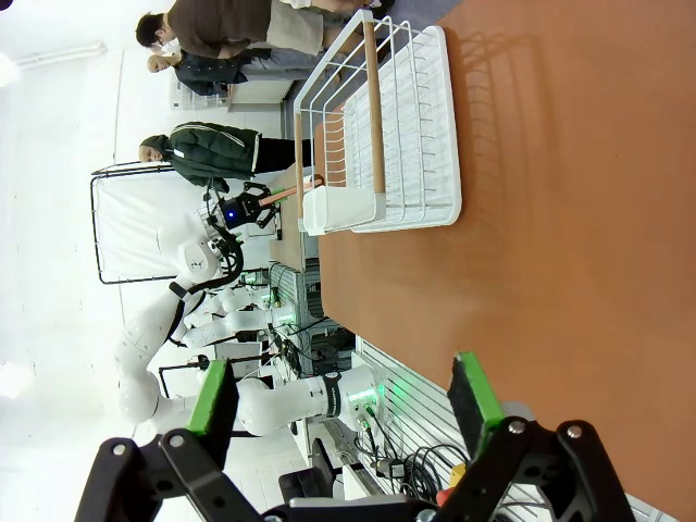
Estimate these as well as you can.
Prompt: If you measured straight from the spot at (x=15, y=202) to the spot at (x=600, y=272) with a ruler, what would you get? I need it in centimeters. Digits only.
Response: 397

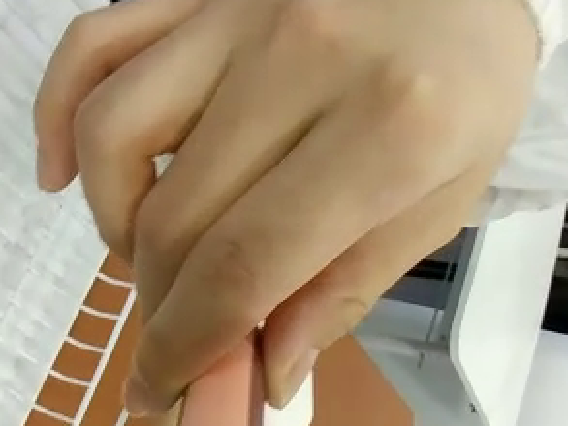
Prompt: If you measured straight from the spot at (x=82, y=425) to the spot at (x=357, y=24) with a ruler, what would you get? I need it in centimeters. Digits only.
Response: 42

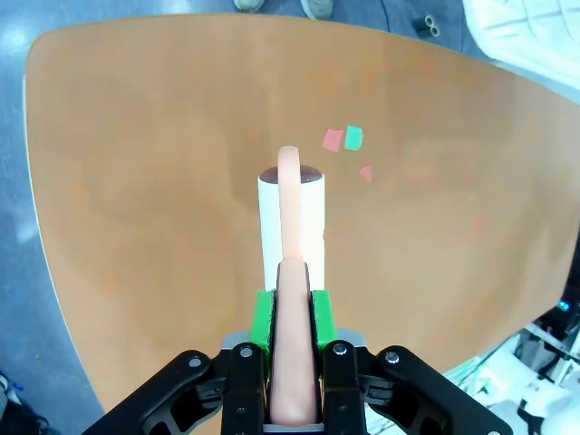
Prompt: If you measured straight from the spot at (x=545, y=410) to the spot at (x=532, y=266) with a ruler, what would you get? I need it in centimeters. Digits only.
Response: 44

